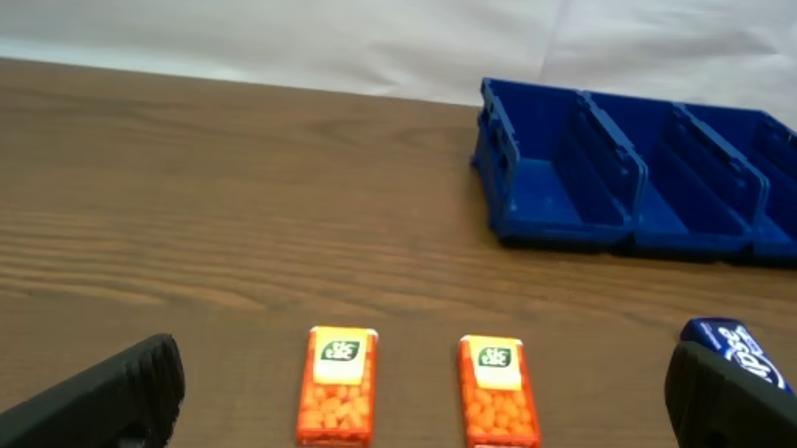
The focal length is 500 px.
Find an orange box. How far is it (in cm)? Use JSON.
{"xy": [498, 402], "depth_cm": 26.6}
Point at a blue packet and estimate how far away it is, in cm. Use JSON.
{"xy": [723, 334], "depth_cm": 31.0}
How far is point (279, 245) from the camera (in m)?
0.36
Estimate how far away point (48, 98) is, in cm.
50.1
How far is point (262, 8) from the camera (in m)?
0.55
